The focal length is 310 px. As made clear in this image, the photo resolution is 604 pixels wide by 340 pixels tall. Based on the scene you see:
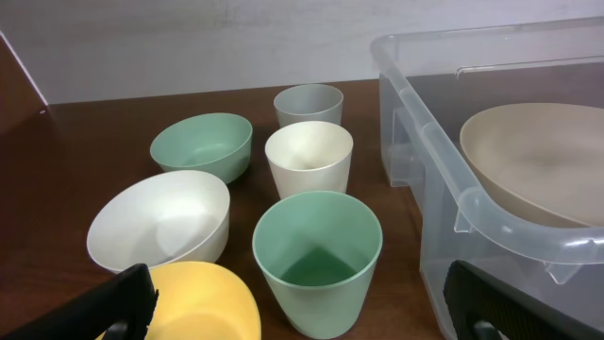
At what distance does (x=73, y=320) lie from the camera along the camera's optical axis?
0.063 meters

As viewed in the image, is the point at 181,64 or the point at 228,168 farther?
the point at 181,64

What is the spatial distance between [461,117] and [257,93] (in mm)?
359

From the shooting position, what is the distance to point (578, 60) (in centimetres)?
31.9

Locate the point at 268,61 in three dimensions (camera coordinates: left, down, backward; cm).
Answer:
(6.5, -20.2, -56.9)

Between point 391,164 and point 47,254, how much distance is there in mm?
362

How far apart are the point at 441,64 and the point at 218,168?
260mm

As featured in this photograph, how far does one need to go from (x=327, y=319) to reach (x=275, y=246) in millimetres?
59

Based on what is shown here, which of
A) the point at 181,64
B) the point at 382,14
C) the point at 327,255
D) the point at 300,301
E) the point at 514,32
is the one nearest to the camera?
the point at 300,301

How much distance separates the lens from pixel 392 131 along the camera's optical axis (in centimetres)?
30.0

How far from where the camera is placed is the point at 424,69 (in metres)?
0.316

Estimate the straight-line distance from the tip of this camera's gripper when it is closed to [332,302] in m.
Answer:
0.090

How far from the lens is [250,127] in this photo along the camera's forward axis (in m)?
0.384

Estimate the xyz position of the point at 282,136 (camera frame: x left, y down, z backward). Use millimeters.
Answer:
(19, -32, -286)

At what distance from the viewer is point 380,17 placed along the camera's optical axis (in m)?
0.520

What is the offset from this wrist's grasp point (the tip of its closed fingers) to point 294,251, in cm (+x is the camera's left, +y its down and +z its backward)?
(0.5, 2.8, -13.9)

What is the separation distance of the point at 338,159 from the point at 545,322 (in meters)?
0.229

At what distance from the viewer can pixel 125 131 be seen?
0.500 metres

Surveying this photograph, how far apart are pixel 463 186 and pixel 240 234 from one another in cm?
21.8

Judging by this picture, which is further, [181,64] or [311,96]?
[181,64]

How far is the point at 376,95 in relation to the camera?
52.4 cm

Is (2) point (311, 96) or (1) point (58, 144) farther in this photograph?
(1) point (58, 144)

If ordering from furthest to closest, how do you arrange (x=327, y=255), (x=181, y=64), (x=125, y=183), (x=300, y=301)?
(x=181, y=64) > (x=125, y=183) > (x=327, y=255) > (x=300, y=301)

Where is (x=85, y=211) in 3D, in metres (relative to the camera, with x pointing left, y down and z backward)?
(0.251, 0.046, -0.350)

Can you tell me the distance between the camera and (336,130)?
28.3 centimetres

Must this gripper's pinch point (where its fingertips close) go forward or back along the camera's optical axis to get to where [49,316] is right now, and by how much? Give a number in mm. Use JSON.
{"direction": "back", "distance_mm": 32}

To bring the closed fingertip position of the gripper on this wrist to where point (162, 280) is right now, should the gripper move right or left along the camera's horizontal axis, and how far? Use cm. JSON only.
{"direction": "left", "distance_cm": 9.8}
